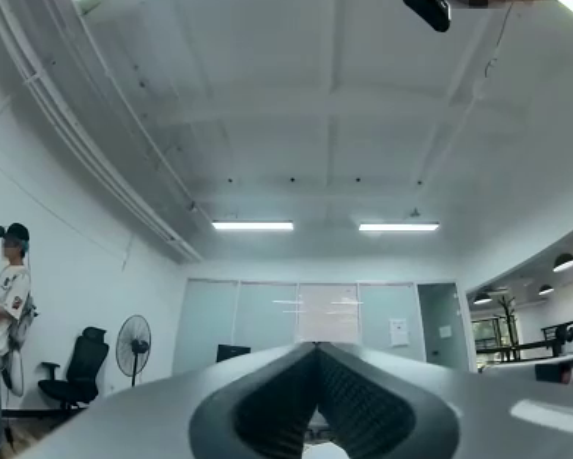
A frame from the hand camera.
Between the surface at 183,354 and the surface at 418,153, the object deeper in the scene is the surface at 183,354.
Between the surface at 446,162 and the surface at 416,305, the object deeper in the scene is the surface at 416,305.
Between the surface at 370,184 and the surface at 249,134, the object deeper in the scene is the surface at 370,184.
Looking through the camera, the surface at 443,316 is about 3.9 metres away.
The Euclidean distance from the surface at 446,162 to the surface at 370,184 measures 1.3 metres.
